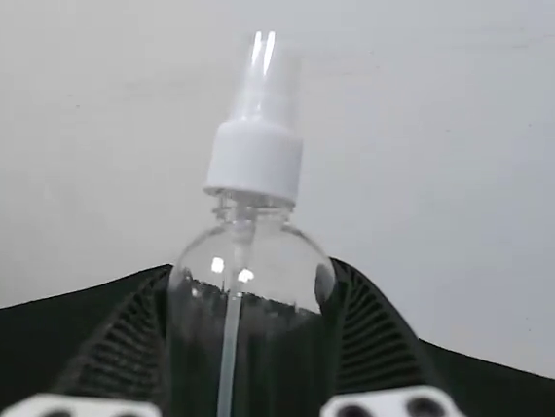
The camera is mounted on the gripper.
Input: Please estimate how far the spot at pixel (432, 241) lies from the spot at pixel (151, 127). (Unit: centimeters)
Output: ~31 centimeters
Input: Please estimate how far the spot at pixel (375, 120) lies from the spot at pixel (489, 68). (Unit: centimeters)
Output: ~9 centimeters
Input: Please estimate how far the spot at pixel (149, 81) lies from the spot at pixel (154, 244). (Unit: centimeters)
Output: ~18 centimeters
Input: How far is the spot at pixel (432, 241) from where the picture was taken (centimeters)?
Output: ~33 centimeters
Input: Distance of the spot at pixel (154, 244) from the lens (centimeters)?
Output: ~49 centimeters
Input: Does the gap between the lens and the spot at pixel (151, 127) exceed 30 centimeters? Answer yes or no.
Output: Yes
